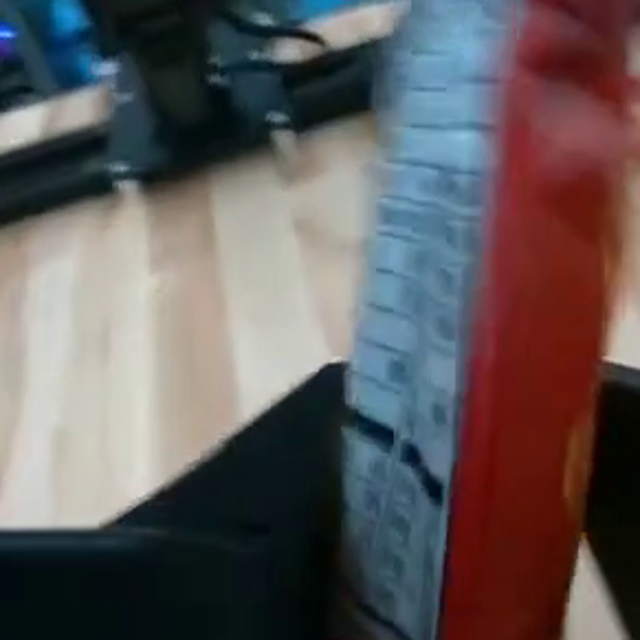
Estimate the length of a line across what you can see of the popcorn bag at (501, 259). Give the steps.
Physical span ≈ 2.4 cm
Edge pixels: (371, 242), (615, 275)
Span in the image = √((615 − 371)² + (275 − 242)²) = 246 px
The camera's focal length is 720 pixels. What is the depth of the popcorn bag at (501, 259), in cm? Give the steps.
Depth = focal length × physical span / span in the image = 720 × 2.4 / 246 = 7.0 cm
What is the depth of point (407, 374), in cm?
6.9
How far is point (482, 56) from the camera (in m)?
0.067
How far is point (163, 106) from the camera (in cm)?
46.6
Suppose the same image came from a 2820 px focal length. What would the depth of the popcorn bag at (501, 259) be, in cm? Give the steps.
Depth = focal length × physical span / span in the image = 2820 × 2.4 / 246 = 27.5 cm
